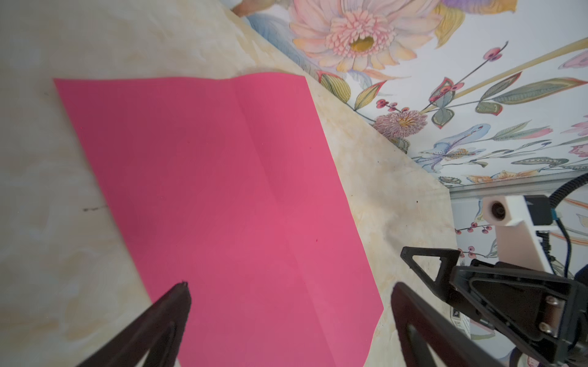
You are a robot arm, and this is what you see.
Compared with the spot at pixel (348, 138), is the spot at pixel (422, 328) closer to the camera? Return a boolean.

True

What depth would a depth sensor at the camera report for the spot at pixel (260, 315) (cm)? No need to be exact.

16

Roughly how far is the spot at pixel (215, 47) from the spot at pixel (348, 138) in the actual scene (cm)? No need to be exact.

19

What's the depth of the spot at pixel (280, 48) in this frame (cm)? No need to be exact.

23

distance from camera to the spot at pixel (505, 162) (cm)? No need to be exact.

46

